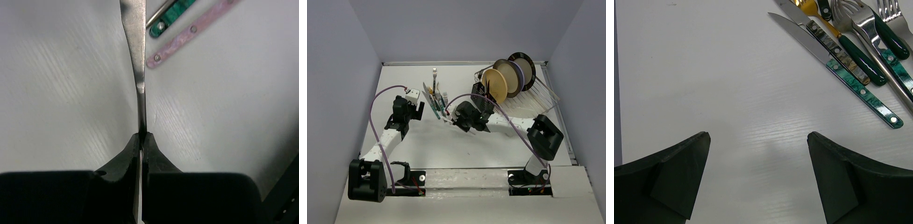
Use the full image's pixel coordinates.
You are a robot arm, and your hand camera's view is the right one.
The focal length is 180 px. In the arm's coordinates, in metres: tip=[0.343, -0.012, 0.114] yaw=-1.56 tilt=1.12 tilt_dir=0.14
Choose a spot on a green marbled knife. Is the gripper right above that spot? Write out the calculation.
Green marbled knife: pixel (861, 91)
Going straight down, the gripper lands at: (780, 141)
Offset right in the image ≈ 0.105 m
Offset up in the image ≈ 0.058 m
Image right, in the arm's axes = (cos(yaw), sin(yaw)) = (cos(-1.56), sin(-1.56)) = (0.011, -1.000)
Image up, in the arm's axes = (-sin(yaw), cos(yaw)) = (1.000, 0.011)
Move = offset right × image right + offset up × image up = 0.105 × (0.011, -1.000) + 0.058 × (1.000, 0.011) = (0.059, -0.104) m
Target = tip + move = (0.343, -0.012) + (0.059, -0.104) = (0.402, -0.116) m
Distance to move = √(0.059² + (-0.104)²) = 0.120 m
Lined up (within 0.02 m)? 0.120 ≥ 0.02, so no
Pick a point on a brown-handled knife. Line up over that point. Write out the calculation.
Brown-handled knife: pixel (838, 51)
Going straight down, the gripper lands at: (780, 141)
Offset right in the image ≈ 0.082 m
Offset up in the image ≈ 0.113 m
Image right, in the arm's axes = (cos(yaw), sin(yaw)) = (cos(-1.56), sin(-1.56)) = (0.011, -1.000)
Image up, in the arm's axes = (-sin(yaw), cos(yaw)) = (1.000, 0.011)
Move = offset right × image right + offset up × image up = 0.082 × (0.011, -1.000) + 0.113 × (1.000, 0.011) = (0.114, -0.081) m
Target = tip + move = (0.343, -0.012) + (0.114, -0.081) = (0.457, -0.093) m
Distance to move = √(0.114² + (-0.081)²) = 0.140 m
Lined up already (within 0.02 m)? 0.140 ≥ 0.02, so no
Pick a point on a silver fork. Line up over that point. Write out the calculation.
Silver fork: pixel (868, 35)
Going straight down, the gripper lands at: (780, 141)
Offset right in the image ≈ 0.118 m
Offset up in the image ≈ 0.126 m
Image right, in the arm's axes = (cos(yaw), sin(yaw)) = (cos(-1.56), sin(-1.56)) = (0.011, -1.000)
Image up, in the arm's axes = (-sin(yaw), cos(yaw)) = (1.000, 0.011)
Move = offset right × image right + offset up × image up = 0.118 × (0.011, -1.000) + 0.126 × (1.000, 0.011) = (0.127, -0.117) m
Target = tip + move = (0.343, -0.012) + (0.127, -0.117) = (0.470, -0.129) m
Distance to move = √(0.127² + (-0.117)²) = 0.173 m
Lined up already (within 0.02 m)? 0.173 ≥ 0.02, so no
